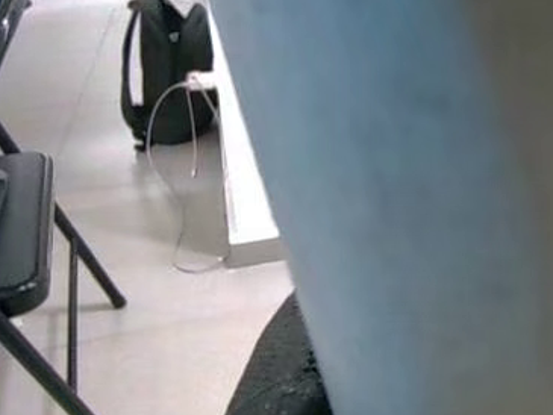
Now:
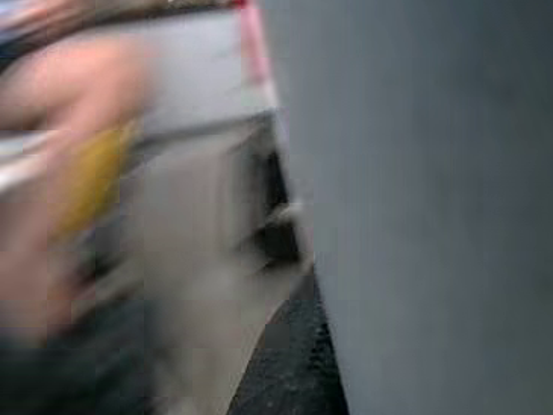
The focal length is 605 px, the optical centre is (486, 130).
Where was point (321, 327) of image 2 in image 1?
on the gripper
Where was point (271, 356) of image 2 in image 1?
on the gripper
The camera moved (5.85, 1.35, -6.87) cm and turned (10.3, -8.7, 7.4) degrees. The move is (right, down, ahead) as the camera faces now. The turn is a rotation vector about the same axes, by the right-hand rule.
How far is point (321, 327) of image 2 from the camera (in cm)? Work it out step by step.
Match in image 1: it moves with the camera, so can't triangulate
Depth ≈ 6.7 cm
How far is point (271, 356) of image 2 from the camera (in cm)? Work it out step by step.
Match in image 1: it moves with the camera, so can't triangulate
Depth ≈ 6.4 cm
